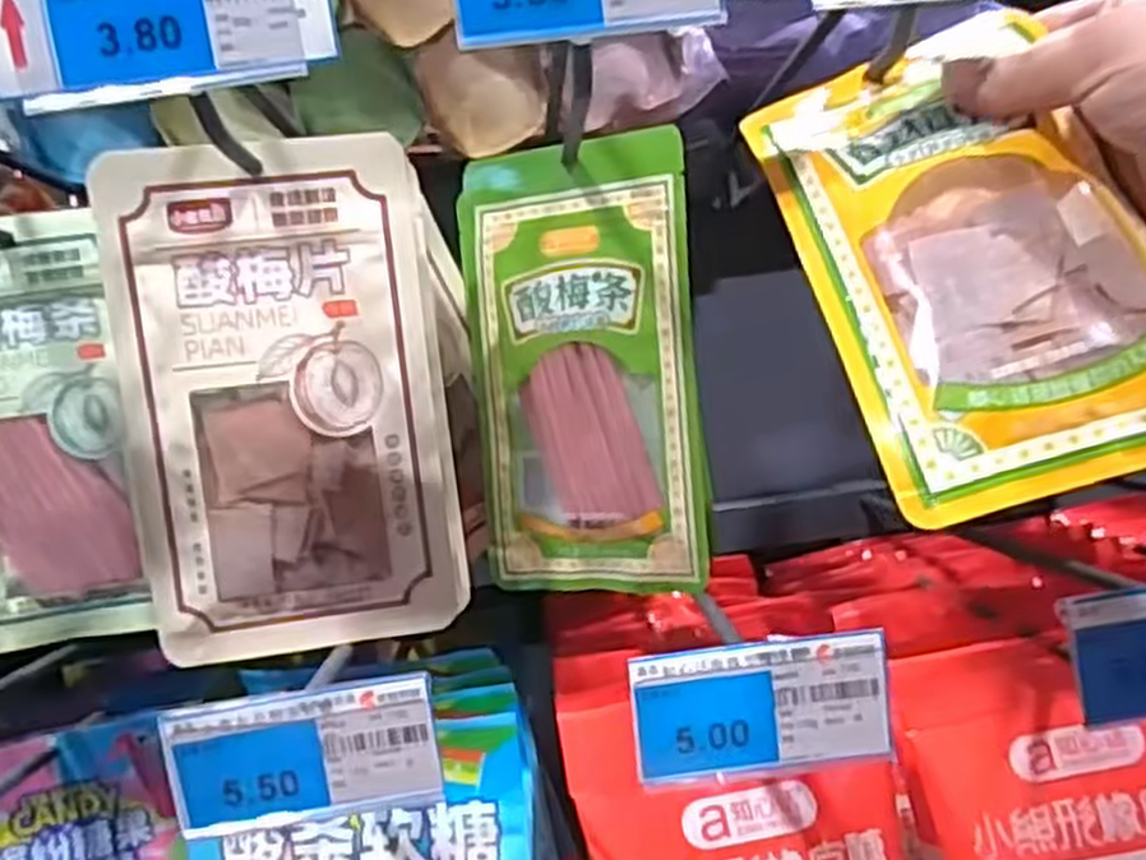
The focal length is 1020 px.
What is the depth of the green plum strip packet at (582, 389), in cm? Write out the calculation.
Endpoints: (582, 141), (617, 592)
True span: about 19.5 cm
Apparent span = sqrt((617 - 582)^2 + (592 - 141)^2) = 452 px
Distance = focal length * true span / apparent span = 1020 * 19.5 / 452 = 44.0 cm
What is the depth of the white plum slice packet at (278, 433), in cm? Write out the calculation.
Endpoints: (253, 140), (322, 648)
True span: about 19.4 cm
Apparent span = sqrt((322 - 253)^2 + (648 - 140)^2) = 513 px
Distance = focal length * true span / apparent span = 1020 * 19.4 / 513 = 38.6 cm
